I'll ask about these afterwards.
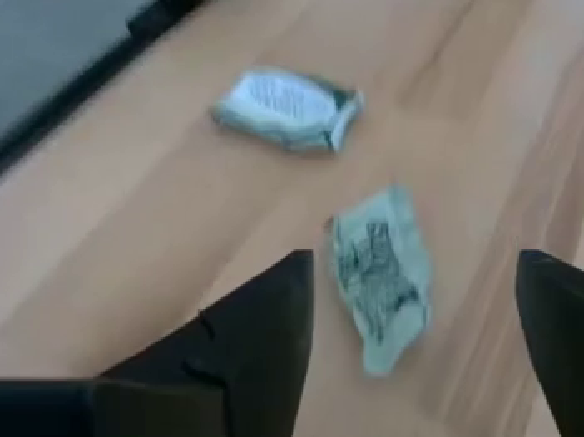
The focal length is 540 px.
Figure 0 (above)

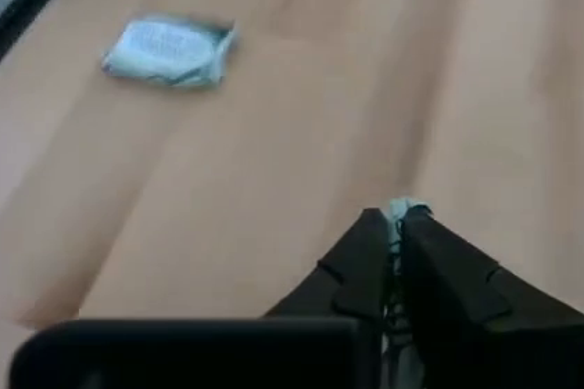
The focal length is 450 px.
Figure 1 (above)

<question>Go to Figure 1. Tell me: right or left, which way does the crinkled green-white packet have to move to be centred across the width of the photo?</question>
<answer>right</answer>
